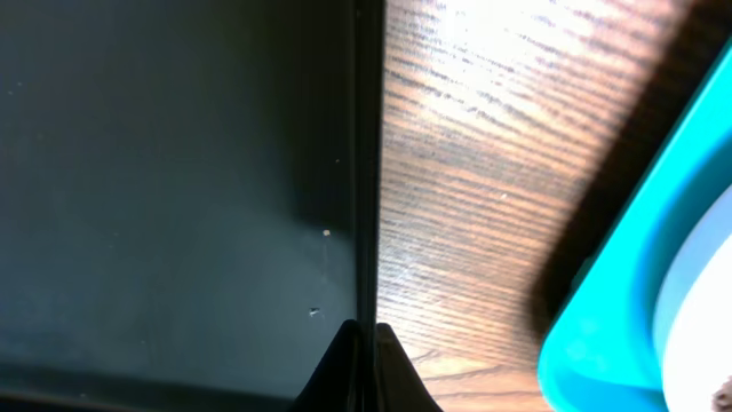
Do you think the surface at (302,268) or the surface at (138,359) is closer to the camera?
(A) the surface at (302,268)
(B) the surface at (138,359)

(A)

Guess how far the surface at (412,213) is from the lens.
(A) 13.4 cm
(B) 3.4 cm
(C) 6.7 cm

(A)

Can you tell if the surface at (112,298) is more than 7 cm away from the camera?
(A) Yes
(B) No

(A)

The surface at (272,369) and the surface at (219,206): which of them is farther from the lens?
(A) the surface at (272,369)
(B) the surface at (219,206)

(A)

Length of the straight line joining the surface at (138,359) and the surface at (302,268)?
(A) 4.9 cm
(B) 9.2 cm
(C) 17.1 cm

(B)

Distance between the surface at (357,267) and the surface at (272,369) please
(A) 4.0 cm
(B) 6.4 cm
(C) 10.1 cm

(B)

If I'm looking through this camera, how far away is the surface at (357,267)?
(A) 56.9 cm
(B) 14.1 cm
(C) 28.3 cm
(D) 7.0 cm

(B)

